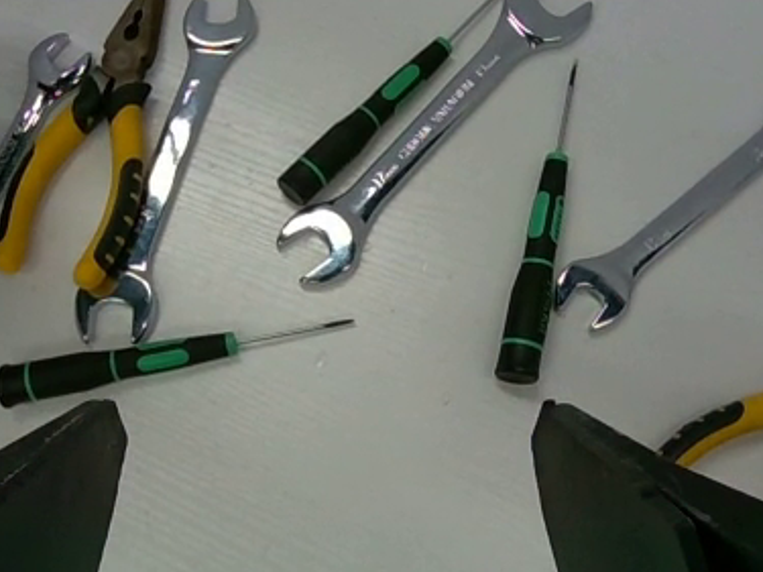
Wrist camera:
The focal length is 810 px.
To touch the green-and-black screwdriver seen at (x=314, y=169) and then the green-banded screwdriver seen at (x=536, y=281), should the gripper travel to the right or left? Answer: right
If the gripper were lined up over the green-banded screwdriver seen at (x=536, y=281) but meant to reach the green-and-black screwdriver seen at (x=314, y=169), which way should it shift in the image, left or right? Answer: left
